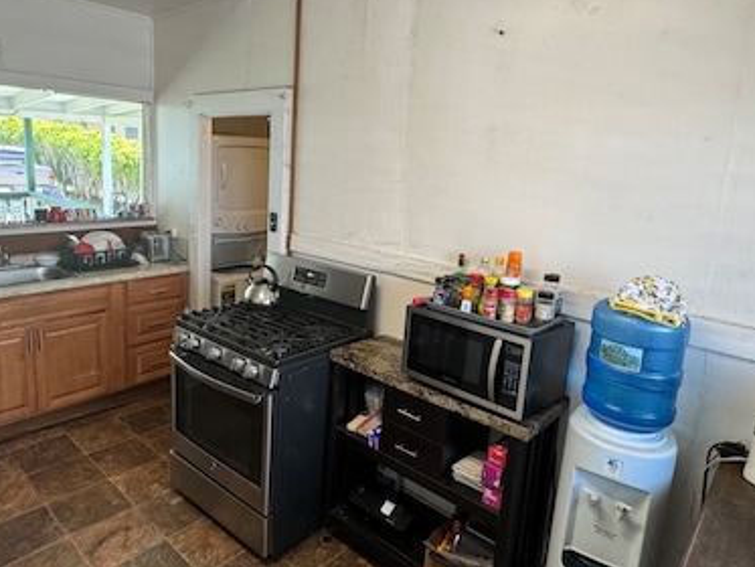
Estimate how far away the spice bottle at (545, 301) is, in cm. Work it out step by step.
Endpoints: (547, 272), (546, 322)
Real size: about 17.0 cm
Size in pixels = sqrt((547 - 546)^2 + (322 - 272)^2) = 50 px
Focal length: about 510 px
Distance = focal length * real size / size in pixels = 510 * 17.0 / 50 = 173.4 cm
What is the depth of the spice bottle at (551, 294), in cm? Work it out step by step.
Endpoints: (549, 272), (549, 320)
Real size: about 16.9 cm
Size in pixels = 320 - 272 = 48 px
Distance = focal length * real size / size in pixels = 510 * 16.9 / 48 = 179.6 cm
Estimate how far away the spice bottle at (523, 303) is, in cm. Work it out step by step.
Endpoints: (525, 286), (523, 325)
Real size: about 12.9 cm
Size in pixels = sqrt((525 - 523)^2 + (325 - 286)^2) = 39 px
Distance = focal length * real size / size in pixels = 510 * 12.9 / 39 = 168.7 cm
